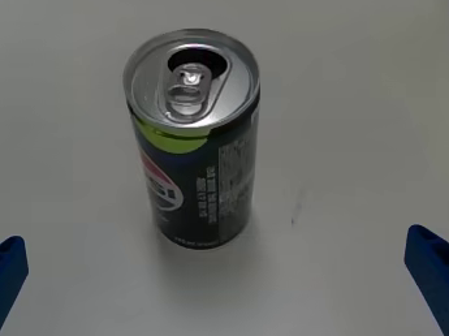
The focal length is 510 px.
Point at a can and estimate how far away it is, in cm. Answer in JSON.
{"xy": [193, 113], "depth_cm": 18.2}
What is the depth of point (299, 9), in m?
0.372
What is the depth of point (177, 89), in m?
0.188
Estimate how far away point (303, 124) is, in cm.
30.3
